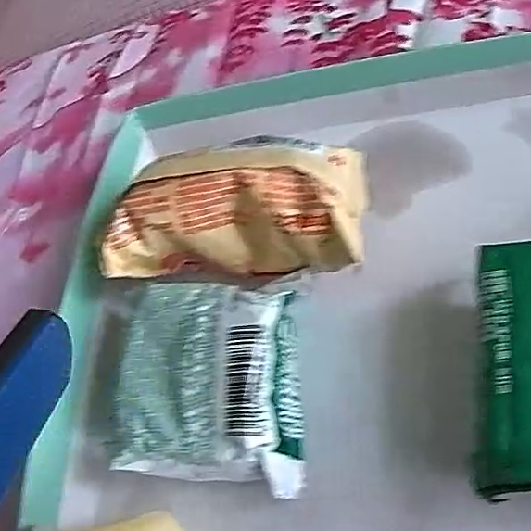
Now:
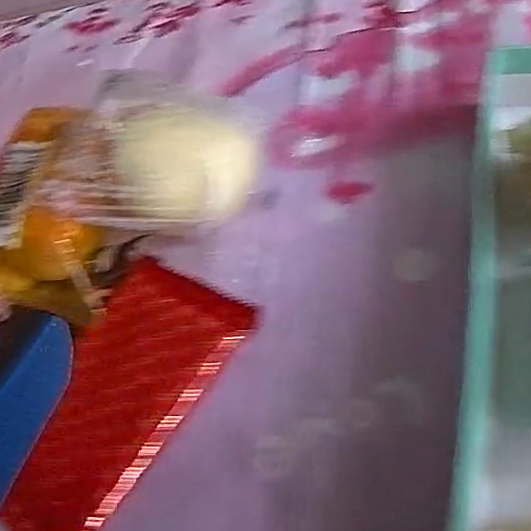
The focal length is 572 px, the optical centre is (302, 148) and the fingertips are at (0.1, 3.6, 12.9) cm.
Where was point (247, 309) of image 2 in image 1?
out of view
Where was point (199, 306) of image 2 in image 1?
out of view
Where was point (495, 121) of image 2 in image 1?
[111, 180]
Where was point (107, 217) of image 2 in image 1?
out of view
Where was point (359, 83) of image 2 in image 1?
[61, 153]
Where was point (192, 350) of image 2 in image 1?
out of view
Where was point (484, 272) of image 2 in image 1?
[77, 316]
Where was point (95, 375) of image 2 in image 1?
out of view
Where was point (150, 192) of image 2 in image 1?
out of view
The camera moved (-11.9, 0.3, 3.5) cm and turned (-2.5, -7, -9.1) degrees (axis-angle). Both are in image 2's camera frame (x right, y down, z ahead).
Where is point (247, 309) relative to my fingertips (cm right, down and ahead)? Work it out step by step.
Same point in image 1: out of view, so can't triangulate
Depth by eye: about 19.0 cm
Right of the camera: about -1.9 cm
Down from the camera: about 5.5 cm
From the fingertips = (right, down, depth) - fingertips = (-1.9, 5.5, 19.0) - (0.1, 3.6, 12.9) = (-2.0, 1.9, 6.1) cm
Is that point where the fingertips would close? no
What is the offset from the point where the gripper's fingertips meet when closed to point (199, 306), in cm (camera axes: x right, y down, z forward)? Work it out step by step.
Same point in image 1: out of view, so can't triangulate
Depth by eye: about 19.3 cm
Right of the camera: about -3.6 cm
Down from the camera: about 5.5 cm
From the fingertips = (right, down, depth) - fingertips = (-3.6, 5.5, 19.3) - (0.1, 3.6, 12.9) = (-3.7, 1.9, 6.4) cm
Is that point where the fingertips would close? no
